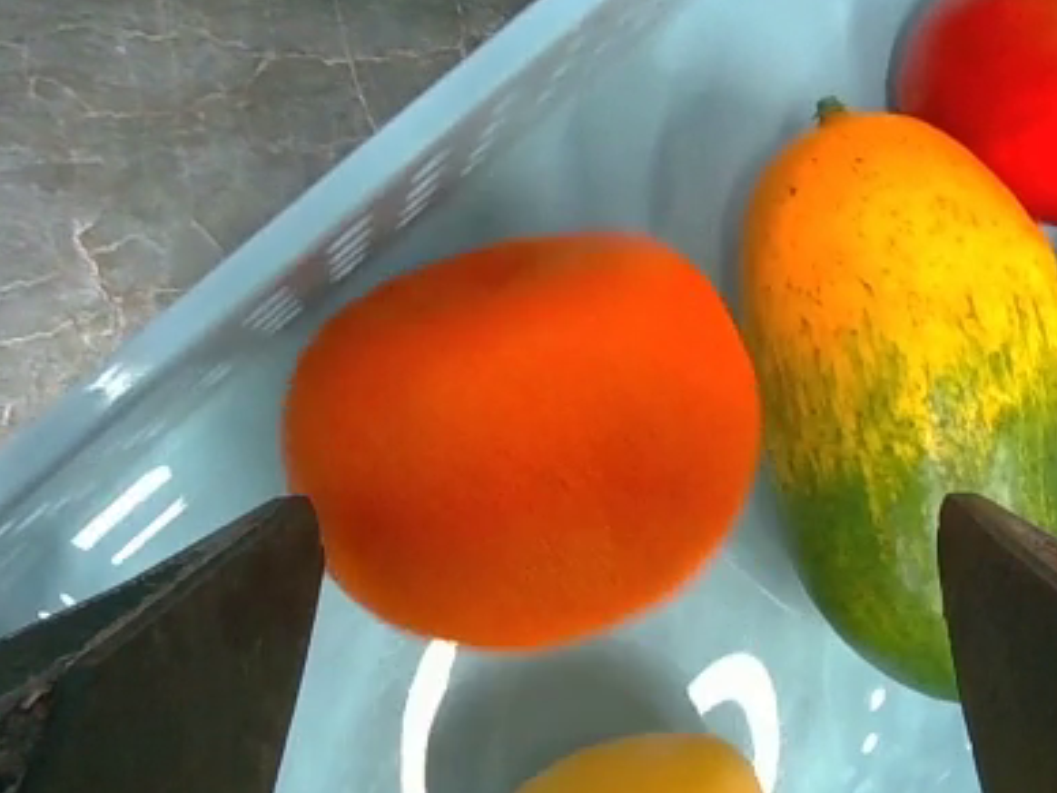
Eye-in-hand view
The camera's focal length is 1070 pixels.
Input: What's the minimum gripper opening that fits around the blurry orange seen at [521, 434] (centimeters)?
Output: 6.7 centimeters
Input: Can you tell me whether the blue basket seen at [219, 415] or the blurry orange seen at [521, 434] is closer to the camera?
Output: the blurry orange
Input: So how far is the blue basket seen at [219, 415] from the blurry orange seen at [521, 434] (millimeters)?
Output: 84 millimeters
